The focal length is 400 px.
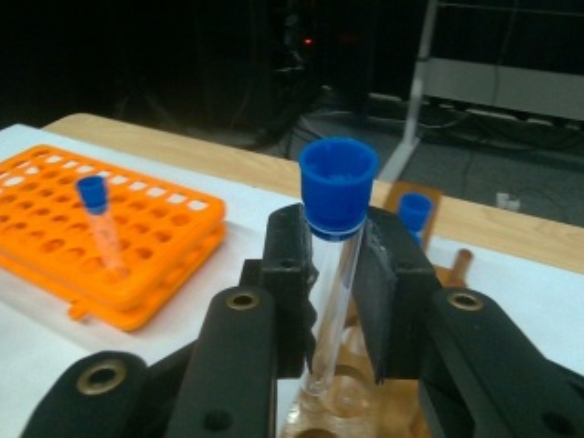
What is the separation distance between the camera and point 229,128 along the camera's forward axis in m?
1.691

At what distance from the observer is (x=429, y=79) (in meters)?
1.568

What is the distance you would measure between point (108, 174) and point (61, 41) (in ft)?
4.083

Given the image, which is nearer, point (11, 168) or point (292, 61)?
point (11, 168)

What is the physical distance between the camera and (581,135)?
179.5 cm

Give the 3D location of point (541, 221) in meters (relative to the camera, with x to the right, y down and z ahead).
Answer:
(0.259, 0.003, 0.411)

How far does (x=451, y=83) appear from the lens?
5.071ft

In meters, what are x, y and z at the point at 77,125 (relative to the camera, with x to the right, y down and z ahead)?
(-0.331, -0.145, 0.609)

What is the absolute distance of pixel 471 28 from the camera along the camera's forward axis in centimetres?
161.9

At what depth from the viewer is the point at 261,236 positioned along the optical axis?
36.9 cm

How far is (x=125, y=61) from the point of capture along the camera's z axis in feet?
4.818

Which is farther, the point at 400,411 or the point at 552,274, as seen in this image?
the point at 552,274

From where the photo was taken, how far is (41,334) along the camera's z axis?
29.0 centimetres

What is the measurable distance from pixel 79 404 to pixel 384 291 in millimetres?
52

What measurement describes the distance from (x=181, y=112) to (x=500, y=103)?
1278 mm

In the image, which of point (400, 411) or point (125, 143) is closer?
point (400, 411)

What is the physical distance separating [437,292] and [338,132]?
189.8 cm
